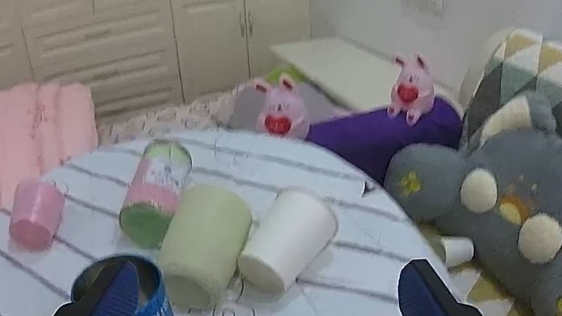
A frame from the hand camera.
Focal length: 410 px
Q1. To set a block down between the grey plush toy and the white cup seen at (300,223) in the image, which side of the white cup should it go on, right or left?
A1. right

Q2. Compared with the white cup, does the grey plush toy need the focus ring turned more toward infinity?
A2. yes

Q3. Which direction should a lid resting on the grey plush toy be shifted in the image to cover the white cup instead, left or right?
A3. left

